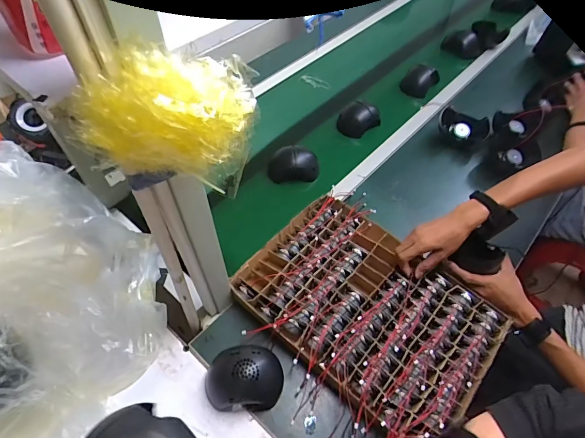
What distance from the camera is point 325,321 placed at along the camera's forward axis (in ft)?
2.236

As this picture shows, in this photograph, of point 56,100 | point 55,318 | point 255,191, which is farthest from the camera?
point 255,191

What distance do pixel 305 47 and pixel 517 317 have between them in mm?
1123

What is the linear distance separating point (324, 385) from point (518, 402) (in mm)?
375

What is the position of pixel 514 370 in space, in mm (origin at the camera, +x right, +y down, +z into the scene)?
(451, 307, 753)

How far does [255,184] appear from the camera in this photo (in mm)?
923

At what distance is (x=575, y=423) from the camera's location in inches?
11.76

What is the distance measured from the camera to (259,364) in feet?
2.017

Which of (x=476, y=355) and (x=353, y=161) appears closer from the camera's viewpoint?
(x=476, y=355)

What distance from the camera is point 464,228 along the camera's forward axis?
666mm

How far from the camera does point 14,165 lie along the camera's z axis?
0.755 metres

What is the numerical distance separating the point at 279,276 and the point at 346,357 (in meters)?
0.196

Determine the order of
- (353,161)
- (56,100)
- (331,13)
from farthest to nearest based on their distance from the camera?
(331,13) → (353,161) → (56,100)

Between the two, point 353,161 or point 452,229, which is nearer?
point 452,229

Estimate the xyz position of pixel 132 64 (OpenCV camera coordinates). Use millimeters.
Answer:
(-112, -109, 260)

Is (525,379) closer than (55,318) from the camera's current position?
No

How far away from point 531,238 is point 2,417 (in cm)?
102.1

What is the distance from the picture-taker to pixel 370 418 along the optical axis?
1.955ft

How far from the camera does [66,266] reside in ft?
2.255

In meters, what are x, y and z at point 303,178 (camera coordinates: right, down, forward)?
(0.029, -0.106, 0.969)

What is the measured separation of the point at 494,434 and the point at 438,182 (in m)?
0.728

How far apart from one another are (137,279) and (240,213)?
0.270 m

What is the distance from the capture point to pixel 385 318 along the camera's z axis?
27.23 inches
